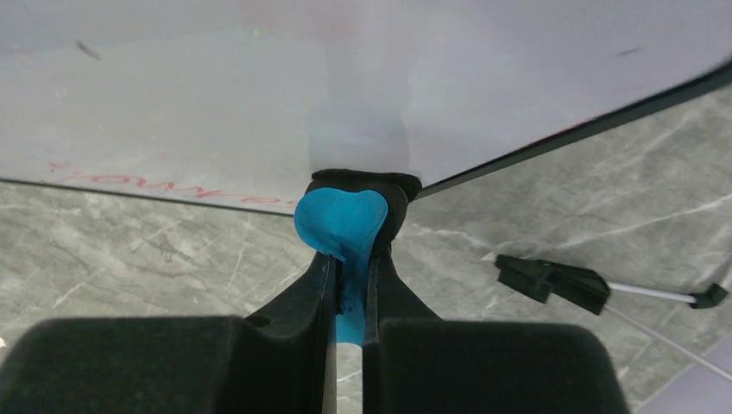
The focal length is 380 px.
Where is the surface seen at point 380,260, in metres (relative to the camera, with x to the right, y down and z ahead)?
(0.002, 0.018, 0.120)

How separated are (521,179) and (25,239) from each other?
12.14 inches

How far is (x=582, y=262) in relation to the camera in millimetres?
255

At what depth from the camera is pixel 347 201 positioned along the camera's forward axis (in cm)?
11.8

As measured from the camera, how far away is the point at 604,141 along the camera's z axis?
226 mm

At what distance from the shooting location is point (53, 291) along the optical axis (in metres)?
0.240

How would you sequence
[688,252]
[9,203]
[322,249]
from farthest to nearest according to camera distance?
1. [688,252]
2. [9,203]
3. [322,249]

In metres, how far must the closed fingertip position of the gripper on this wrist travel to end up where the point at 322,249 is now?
0.030

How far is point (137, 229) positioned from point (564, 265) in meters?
0.278

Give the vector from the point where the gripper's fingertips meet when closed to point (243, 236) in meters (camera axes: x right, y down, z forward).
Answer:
(-0.075, 0.001, 0.086)

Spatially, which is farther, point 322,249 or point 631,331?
point 631,331

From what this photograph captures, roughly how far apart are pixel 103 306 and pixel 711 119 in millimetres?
404

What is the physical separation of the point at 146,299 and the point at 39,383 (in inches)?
9.90

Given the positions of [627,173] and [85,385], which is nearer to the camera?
[85,385]

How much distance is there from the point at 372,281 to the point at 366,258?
1.8 centimetres

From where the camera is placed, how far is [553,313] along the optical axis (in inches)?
10.54

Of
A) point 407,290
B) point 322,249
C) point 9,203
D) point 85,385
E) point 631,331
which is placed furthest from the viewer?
point 631,331

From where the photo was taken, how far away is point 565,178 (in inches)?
9.18

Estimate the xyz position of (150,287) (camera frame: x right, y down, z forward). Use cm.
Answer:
(-14.5, 5.4, 24.3)

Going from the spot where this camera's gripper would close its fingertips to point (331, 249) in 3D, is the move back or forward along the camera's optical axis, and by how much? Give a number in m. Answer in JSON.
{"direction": "back", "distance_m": 0.028}

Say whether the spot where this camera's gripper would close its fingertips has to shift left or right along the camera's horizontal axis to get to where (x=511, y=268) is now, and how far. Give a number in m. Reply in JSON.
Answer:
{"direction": "right", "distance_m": 0.092}

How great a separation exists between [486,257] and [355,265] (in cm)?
15.6

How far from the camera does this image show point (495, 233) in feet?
0.798

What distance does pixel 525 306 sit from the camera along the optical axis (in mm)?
264

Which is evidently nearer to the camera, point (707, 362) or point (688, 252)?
point (688, 252)

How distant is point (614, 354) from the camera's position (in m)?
0.283

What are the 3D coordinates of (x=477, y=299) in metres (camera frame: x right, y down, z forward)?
(0.073, 0.066, 0.260)
